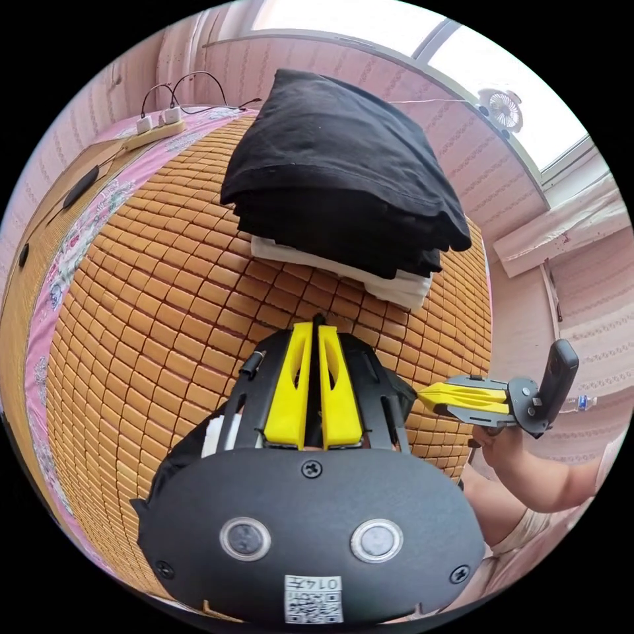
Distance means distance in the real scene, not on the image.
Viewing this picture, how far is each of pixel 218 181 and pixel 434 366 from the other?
497 mm

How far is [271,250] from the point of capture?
216 millimetres

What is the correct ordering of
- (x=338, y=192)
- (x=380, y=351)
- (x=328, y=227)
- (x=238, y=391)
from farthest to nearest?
(x=380, y=351) → (x=328, y=227) → (x=338, y=192) → (x=238, y=391)

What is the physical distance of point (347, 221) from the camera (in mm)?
145

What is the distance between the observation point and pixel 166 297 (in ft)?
0.62

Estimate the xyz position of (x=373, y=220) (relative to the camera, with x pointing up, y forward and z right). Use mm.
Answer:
(86, 139, 46)

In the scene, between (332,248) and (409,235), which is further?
(332,248)

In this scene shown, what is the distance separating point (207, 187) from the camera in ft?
0.77

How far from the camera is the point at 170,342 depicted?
18.3cm

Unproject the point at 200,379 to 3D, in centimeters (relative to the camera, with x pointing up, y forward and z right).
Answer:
(-6.5, 18.6, -13.9)

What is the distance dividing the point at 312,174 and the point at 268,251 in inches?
4.85

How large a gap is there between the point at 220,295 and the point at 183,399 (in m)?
0.14

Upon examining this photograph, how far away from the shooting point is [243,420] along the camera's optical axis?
0.06 meters

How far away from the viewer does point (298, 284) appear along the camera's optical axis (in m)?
0.24

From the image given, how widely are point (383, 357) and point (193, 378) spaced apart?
0.816ft

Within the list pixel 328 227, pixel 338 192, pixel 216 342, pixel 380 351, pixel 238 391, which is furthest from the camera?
pixel 380 351

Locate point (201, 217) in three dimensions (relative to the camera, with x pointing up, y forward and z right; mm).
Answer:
(162, 223, -179)

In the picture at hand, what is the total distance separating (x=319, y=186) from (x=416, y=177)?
0.12 meters

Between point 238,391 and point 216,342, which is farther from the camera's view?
point 216,342

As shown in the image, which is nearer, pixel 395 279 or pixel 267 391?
pixel 267 391

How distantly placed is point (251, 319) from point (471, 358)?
41.9 cm

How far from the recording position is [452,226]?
13.2 centimetres

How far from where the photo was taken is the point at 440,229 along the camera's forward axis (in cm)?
13.6
